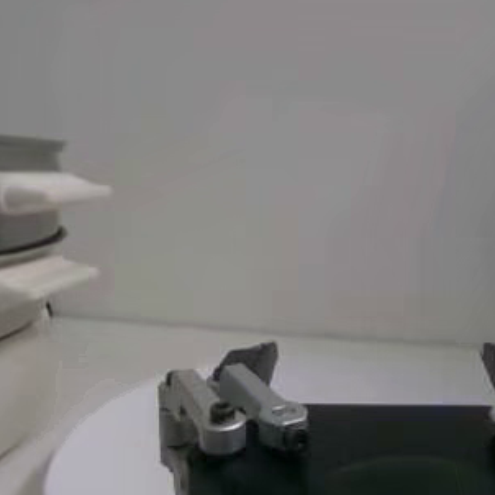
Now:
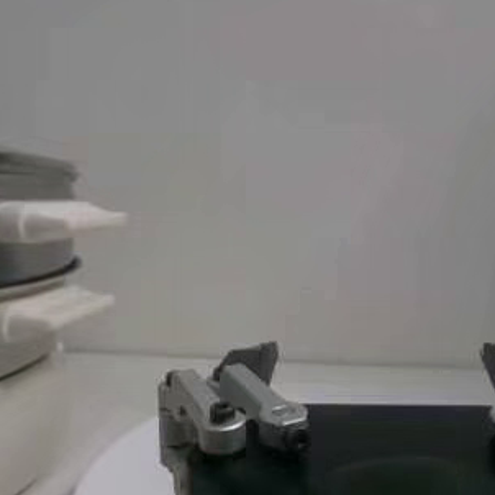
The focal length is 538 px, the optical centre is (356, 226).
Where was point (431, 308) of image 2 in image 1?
[420, 287]
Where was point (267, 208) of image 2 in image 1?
[259, 182]
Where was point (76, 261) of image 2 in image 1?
[61, 232]
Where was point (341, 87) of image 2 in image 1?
[337, 61]
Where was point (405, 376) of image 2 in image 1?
[391, 352]
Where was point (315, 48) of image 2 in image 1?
[312, 20]
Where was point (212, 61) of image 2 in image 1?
[206, 30]
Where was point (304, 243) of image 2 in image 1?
[295, 217]
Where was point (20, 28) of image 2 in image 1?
out of view
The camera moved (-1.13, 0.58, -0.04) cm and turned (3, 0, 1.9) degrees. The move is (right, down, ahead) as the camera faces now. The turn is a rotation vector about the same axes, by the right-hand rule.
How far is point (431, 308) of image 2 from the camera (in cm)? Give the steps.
In image 1: (420, 287)
Lens distortion: small
With the camera's turn undone = (420, 287) rotated by (-3, 0, -1.9) degrees = (423, 314)
Shift in x = 423 - 431 = -8 px, too small to triangulate
Depth by eye: about 68.4 cm
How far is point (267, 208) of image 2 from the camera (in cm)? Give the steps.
In image 1: (259, 182)
Lens distortion: small
With the camera's turn undone = (259, 182) rotated by (-3, 0, -1.9) degrees = (258, 213)
Shift in x = 258 - 267 = -9 px, too small to triangulate
Depth by eye: about 66.4 cm
